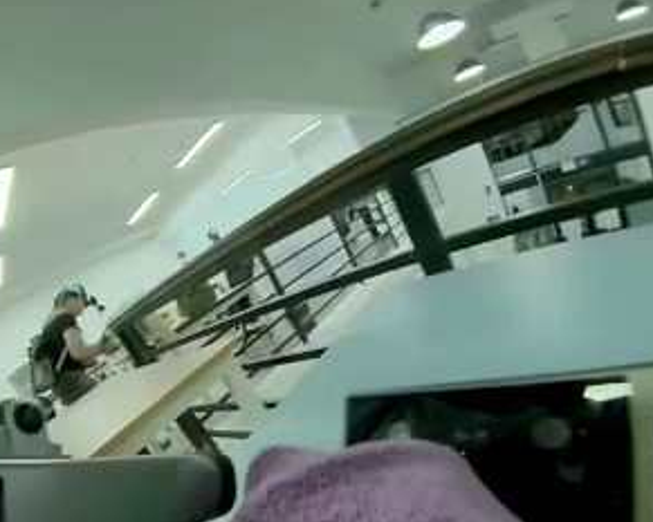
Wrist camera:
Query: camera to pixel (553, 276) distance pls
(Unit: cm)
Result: Around 42.7 centimetres.
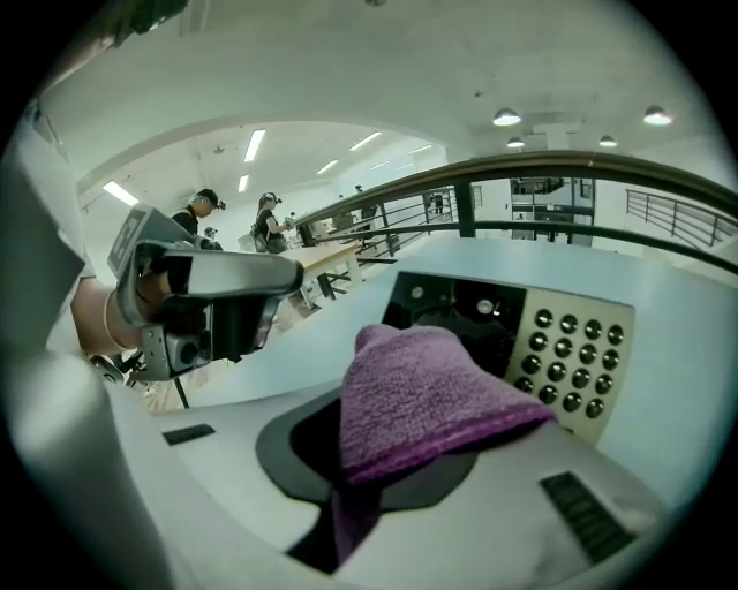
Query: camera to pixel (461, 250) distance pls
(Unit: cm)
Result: Around 46.7 centimetres.
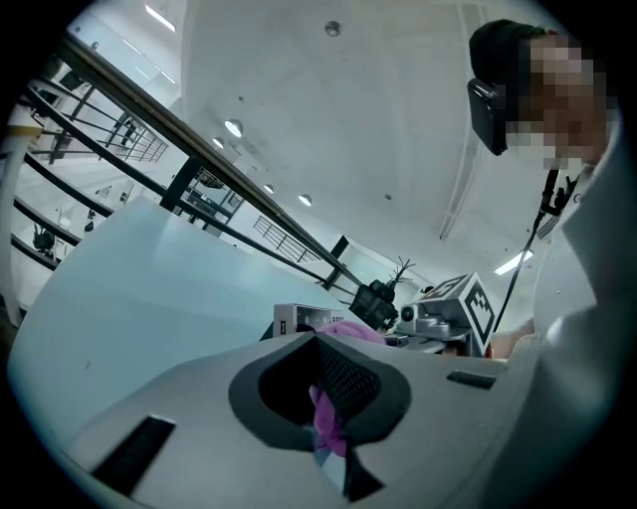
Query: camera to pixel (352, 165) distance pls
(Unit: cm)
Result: Around 315.6 centimetres.
